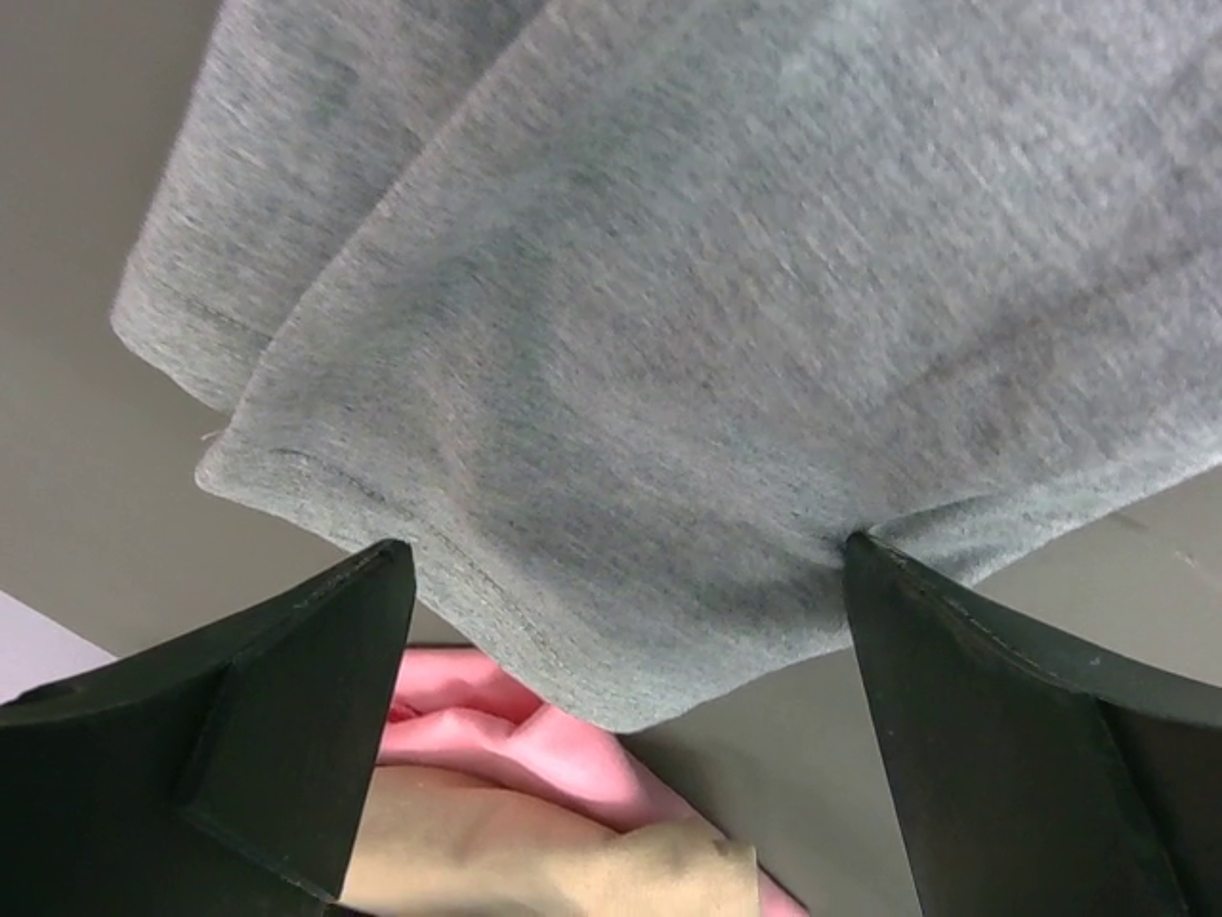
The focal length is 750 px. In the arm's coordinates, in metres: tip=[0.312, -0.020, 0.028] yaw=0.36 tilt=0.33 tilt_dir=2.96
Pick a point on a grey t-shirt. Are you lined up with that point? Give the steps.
Grey t-shirt: at (732, 285)
Where the gripper would land: (625, 555)
Error right in the picture ≈ 0.016 m
Error up in the picture ≈ 0.060 m
Picture right, in the arm's axes = (cos(yaw), sin(yaw)) = (cos(0.36), sin(0.36)) = (0.936, 0.352)
Picture up, in the arm's axes = (-sin(yaw), cos(yaw)) = (-0.352, 0.936)
Move = error right × picture right + error up × picture up = 0.016 × (0.936, 0.352) + 0.060 × (-0.352, 0.936) = (-0.006, 0.062) m
Goal = tip + move = (0.312, -0.020) + (-0.006, 0.062) = (0.306, 0.042) m
Distance to move = √((-0.006)² + 0.062²) = 0.062 m
Lined up (within 0.02 m)? 0.062 ≥ 0.02, so no
